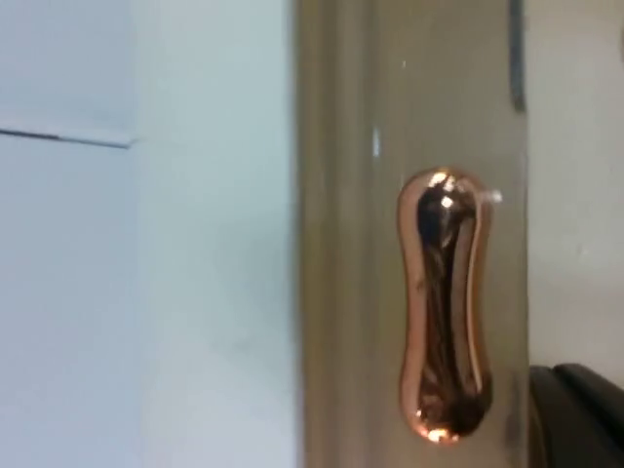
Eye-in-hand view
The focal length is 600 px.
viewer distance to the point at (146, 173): 46.4 centimetres
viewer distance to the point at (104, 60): 41.1 centimetres
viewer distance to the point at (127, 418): 50.3 centimetres
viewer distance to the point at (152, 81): 44.5 centimetres
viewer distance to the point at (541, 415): 13.3 centimetres
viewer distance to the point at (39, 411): 43.4 centimetres
